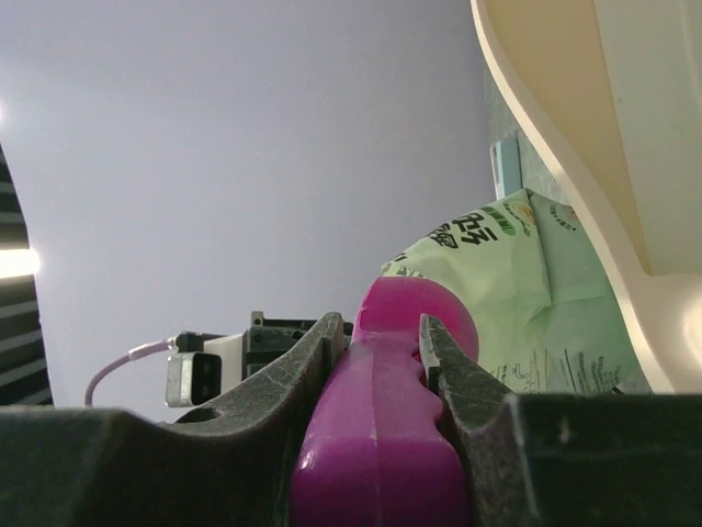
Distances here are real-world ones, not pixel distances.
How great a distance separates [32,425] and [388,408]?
2.19 inches

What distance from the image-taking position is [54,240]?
0.934 metres

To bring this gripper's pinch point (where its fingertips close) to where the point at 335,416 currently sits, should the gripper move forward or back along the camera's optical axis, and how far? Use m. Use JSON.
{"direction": "back", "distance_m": 0.070}

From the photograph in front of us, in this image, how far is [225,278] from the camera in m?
0.913

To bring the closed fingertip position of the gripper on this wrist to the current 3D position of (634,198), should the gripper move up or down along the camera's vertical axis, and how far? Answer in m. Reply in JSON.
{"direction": "up", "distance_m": 0.048}

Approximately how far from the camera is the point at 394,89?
83.3 cm

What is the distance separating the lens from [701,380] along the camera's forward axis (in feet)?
0.505

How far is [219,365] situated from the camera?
422mm

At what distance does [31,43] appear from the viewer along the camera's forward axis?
88.1 cm

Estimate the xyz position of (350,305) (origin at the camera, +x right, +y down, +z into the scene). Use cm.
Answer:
(0.1, 7.9, 90.0)

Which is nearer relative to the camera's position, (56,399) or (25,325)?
(56,399)

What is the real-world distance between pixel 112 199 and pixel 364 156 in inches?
18.30

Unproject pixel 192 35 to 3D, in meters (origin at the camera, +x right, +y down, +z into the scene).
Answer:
(-0.272, -0.394, 0.852)

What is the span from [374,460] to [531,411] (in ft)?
0.130

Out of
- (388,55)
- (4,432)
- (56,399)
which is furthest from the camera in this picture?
(56,399)

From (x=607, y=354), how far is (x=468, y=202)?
1.887ft

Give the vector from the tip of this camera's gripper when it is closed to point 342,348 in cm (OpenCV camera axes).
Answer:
(-1.3, 0.5, -2.1)

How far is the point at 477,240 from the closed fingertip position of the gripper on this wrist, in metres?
0.162

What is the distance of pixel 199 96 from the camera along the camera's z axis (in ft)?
2.844

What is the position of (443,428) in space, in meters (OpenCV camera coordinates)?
(0.012, 0.021, 0.061)

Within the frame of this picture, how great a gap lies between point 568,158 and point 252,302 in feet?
2.573

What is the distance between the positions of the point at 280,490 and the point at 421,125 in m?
0.831

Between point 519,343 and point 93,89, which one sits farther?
point 93,89

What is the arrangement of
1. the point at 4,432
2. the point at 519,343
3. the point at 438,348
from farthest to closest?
the point at 519,343 → the point at 438,348 → the point at 4,432

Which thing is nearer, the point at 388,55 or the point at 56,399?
the point at 388,55

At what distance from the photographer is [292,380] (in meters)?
0.091

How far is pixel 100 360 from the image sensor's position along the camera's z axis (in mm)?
960
